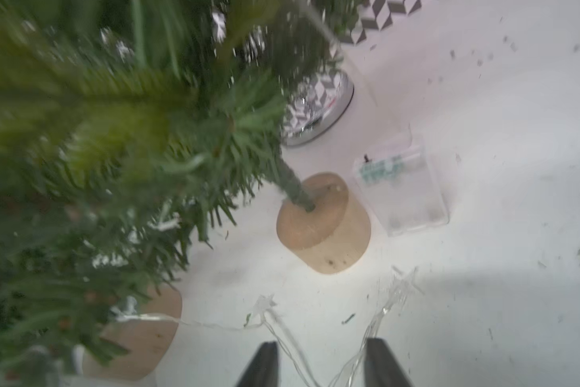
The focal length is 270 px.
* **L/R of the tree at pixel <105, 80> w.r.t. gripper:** Left.
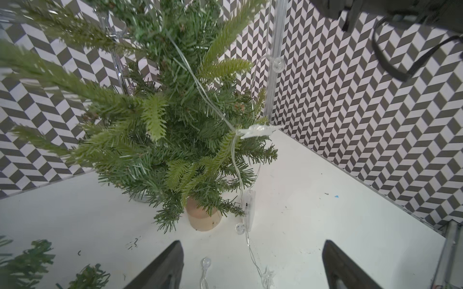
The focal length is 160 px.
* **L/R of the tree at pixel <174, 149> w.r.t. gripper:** Left.
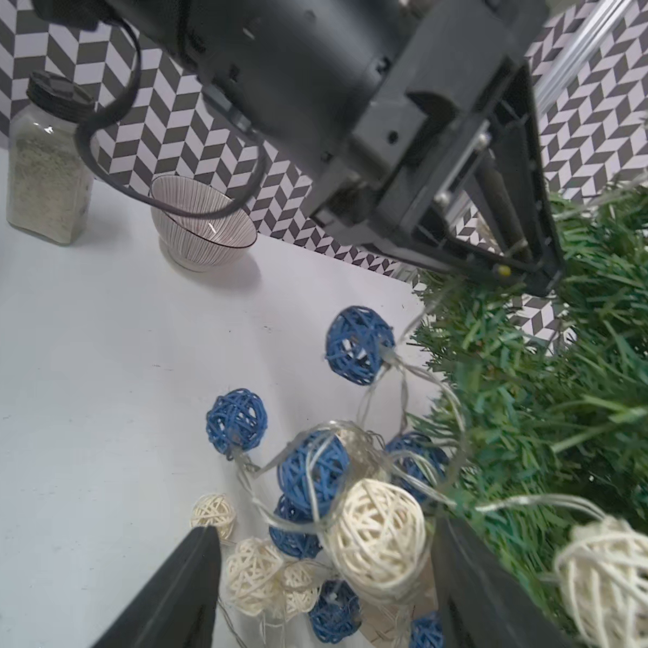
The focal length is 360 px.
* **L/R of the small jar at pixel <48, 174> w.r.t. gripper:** Left.
